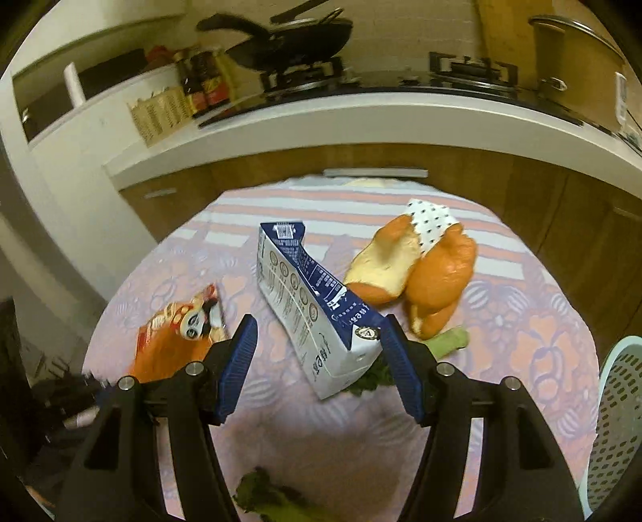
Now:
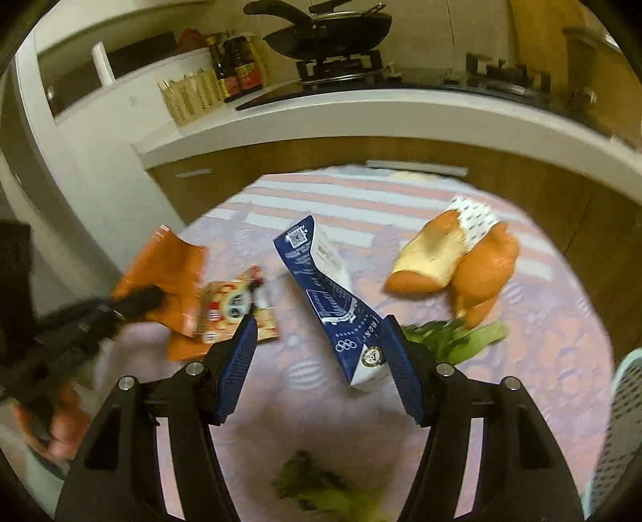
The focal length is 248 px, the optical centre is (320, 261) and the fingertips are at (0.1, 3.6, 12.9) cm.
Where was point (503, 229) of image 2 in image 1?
[459, 231]
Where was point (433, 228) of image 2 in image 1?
[383, 236]
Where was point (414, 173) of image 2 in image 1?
[372, 179]
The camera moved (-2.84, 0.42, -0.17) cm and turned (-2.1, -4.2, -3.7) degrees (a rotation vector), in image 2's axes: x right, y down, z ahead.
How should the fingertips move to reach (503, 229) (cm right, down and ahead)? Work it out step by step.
Same point in image 1: (459, 231)
Lens distortion: too large to triangulate
Depth by eye ≈ 14.9 cm
Right of the camera ≈ 14.0 cm
Down from the camera ≈ -2.5 cm
Offset = (right, down, depth) - fingertips = (14.0, -2.5, 14.9) - (0.1, 3.6, 12.9) = (13.9, -6.1, 2.0) cm
Between the fingers? no
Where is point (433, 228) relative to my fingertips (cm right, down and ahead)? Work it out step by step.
Same point in image 1: (383, 236)
Lens distortion: too large to triangulate
Depth by eye ≈ 18.9 cm
Right of the camera ≈ 9.4 cm
Down from the camera ≈ -2.7 cm
Offset = (right, down, depth) - fingertips = (9.4, -2.7, 18.9) - (0.1, 3.6, 12.9) = (9.3, -6.3, 6.0) cm
Between the fingers? no
